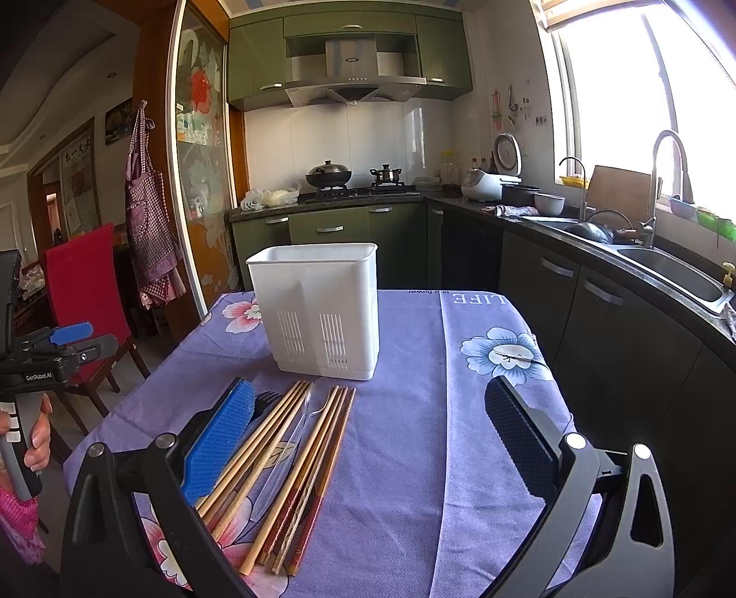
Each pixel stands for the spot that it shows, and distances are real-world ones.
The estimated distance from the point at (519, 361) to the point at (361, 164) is 2119 millimeters.
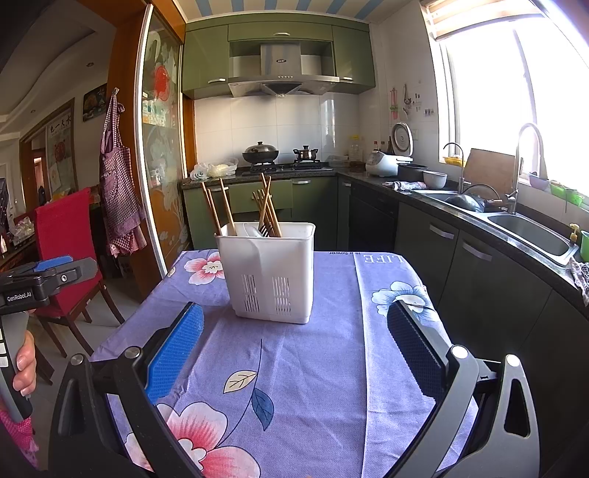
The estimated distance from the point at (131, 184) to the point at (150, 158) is 220 millimeters.
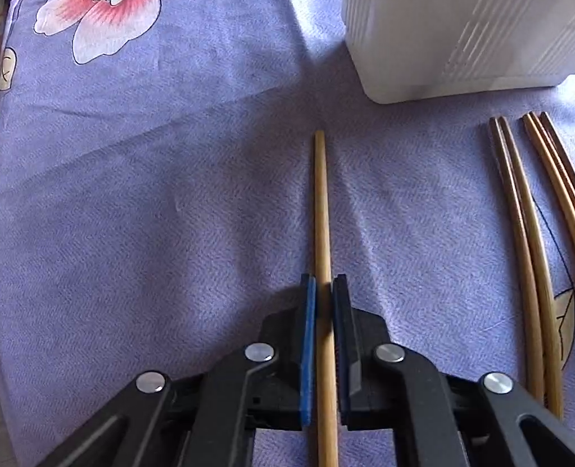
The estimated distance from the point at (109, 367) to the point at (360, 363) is 111 millimeters.
